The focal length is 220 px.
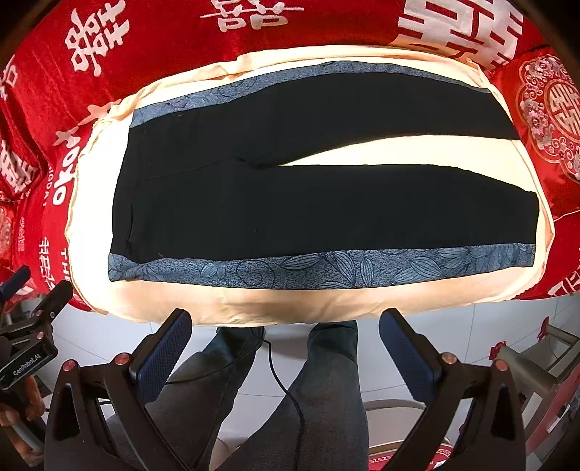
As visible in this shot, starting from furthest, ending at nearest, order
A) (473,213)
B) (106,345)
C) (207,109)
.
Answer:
1. (106,345)
2. (207,109)
3. (473,213)

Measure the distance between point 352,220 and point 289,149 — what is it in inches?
5.39

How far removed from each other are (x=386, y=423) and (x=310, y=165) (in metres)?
1.171

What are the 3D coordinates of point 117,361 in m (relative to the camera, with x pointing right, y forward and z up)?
(-0.068, 0.063, -0.047)

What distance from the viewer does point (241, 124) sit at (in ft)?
1.059

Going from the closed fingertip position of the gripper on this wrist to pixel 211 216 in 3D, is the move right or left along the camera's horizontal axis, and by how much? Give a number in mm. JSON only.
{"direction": "left", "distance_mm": 104}

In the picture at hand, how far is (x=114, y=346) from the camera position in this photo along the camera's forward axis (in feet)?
3.140

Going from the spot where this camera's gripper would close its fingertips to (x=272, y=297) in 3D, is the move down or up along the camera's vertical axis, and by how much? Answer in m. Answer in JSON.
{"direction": "down", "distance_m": 0.042}

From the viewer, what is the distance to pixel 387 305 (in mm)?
311

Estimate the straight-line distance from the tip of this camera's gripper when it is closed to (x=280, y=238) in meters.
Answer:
0.163

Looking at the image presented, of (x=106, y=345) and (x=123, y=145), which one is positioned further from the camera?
(x=106, y=345)

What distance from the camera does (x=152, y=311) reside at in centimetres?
38.0

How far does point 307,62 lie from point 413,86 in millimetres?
207

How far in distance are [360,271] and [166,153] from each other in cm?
37.2

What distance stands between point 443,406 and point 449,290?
329 mm

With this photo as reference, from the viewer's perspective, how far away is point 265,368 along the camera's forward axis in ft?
2.852

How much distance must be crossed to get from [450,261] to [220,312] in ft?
1.255

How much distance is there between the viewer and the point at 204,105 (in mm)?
343

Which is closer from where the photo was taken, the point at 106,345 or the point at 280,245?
the point at 280,245

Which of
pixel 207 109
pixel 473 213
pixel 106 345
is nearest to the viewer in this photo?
pixel 473 213

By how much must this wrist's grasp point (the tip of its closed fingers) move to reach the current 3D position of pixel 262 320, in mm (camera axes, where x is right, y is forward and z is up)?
(-40, 238, -90)

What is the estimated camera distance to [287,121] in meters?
0.307

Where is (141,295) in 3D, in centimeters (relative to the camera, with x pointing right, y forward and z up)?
(-27.8, 36.2, -9.5)

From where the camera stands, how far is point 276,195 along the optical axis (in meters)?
0.291

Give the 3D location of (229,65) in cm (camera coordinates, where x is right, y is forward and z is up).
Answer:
(-11.4, 34.0, 37.4)

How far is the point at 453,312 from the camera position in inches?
29.14
